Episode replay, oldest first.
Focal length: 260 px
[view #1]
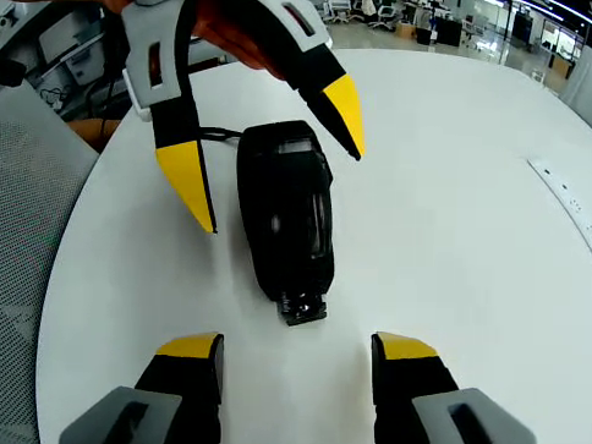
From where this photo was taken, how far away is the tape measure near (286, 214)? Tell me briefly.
12.0 centimeters or so.
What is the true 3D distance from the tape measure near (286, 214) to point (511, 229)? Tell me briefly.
20.6 centimeters or so.
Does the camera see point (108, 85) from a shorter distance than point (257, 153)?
No.
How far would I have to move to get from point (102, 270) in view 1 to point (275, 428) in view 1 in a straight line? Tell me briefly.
I get 18.4 centimeters.
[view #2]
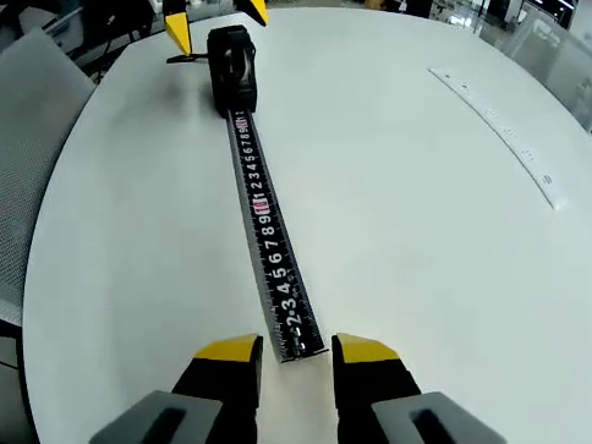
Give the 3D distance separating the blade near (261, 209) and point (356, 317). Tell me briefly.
roughly 9.5 centimeters
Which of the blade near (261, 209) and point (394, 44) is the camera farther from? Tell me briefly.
I'd go with point (394, 44).
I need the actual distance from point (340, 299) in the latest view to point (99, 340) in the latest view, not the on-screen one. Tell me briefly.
Somewhere around 17.5 centimeters.
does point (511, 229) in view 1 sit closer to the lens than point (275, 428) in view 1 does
No.
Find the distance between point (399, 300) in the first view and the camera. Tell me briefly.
I'd estimate 15.2 centimeters.
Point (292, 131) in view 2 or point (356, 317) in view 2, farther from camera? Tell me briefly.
Point (292, 131) in view 2 is the farther one.
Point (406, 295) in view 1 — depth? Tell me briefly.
Estimated at 15.4 centimeters.
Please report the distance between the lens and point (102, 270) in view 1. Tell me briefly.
Point (102, 270) in view 1 sits about 17.6 centimeters away.
